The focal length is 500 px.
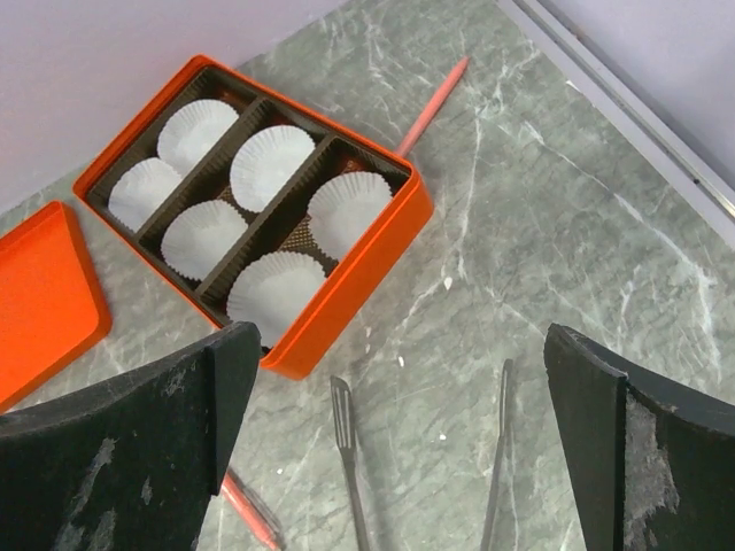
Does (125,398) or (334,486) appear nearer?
(125,398)

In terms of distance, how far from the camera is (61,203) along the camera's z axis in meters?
0.602

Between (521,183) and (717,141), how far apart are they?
16.3 centimetres

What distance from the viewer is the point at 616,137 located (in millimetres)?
410

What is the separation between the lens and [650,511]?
0.078 meters

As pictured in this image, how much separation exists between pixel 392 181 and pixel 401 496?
25.8 cm

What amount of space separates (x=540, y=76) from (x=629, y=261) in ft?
0.678

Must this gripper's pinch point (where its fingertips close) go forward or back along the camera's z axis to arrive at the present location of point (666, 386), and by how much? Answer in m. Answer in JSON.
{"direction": "back", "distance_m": 0.060}

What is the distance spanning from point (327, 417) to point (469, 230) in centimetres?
19.6

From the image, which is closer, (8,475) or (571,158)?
(8,475)

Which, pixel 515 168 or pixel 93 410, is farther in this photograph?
pixel 515 168

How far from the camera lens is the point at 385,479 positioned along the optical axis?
0.373 meters

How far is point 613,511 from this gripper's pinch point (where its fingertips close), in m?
0.074

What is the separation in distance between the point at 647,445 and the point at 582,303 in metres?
0.312

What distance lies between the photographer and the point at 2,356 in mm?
559

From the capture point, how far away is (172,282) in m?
0.443

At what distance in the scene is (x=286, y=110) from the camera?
1.608ft

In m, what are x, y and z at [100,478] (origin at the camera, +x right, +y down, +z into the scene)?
(-0.041, 0.032, 0.082)

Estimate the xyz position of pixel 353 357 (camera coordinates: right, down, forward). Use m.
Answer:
(-0.011, 0.068, 0.419)

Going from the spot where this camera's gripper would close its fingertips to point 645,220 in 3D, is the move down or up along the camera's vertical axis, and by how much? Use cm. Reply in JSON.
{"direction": "up", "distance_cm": 6.1}

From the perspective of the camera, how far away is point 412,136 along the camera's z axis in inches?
18.79

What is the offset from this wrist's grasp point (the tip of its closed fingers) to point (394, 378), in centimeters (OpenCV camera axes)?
(1.2, 6.4, 25.1)

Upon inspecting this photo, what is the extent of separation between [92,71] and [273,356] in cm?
40.5

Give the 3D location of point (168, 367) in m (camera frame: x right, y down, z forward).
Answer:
(-0.041, 0.019, 0.108)

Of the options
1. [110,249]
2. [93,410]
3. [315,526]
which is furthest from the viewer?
[110,249]

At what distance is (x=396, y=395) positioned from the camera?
1.292 ft

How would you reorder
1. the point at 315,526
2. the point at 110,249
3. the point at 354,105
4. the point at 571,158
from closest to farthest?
1. the point at 315,526
2. the point at 571,158
3. the point at 354,105
4. the point at 110,249
